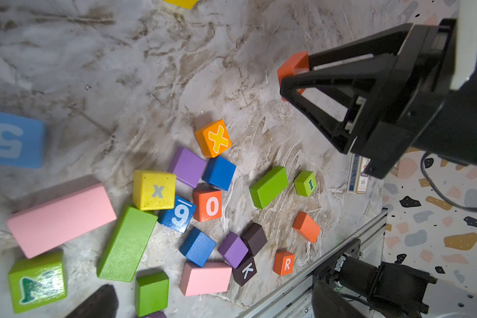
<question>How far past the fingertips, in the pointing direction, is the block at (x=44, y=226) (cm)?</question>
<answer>4.8 cm.</answer>
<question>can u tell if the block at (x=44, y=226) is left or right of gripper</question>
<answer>Left.</answer>
